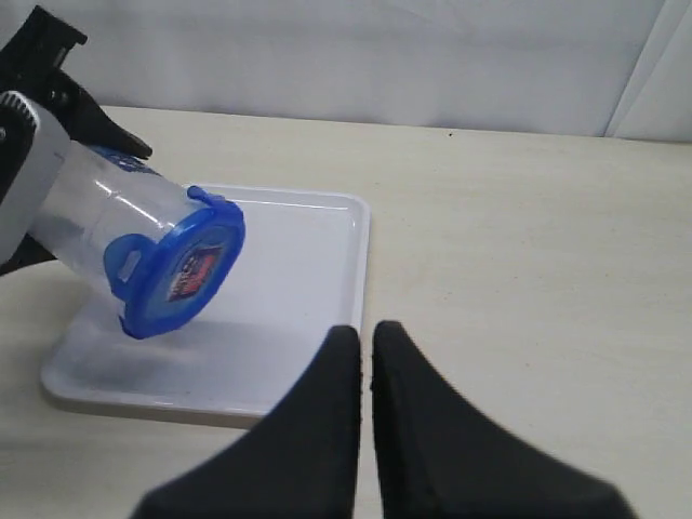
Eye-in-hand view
the point at [619, 487] camera depth - 31 cm
est. distance the point at [602, 108] to the point at [674, 342] - 37 cm
foreground pick, the point at [301, 410] vs the point at [264, 193] - The point at [301, 410]
farther item, the point at [602, 108] vs the point at [236, 273] - The point at [602, 108]
the point at [173, 456] depth estimate - 31 cm
camera depth of the point at [674, 342] - 41 cm
true distance the point at [236, 273] to the point at [301, 410] - 38 cm
the point at [619, 487] to the point at [264, 193] dist - 38 cm
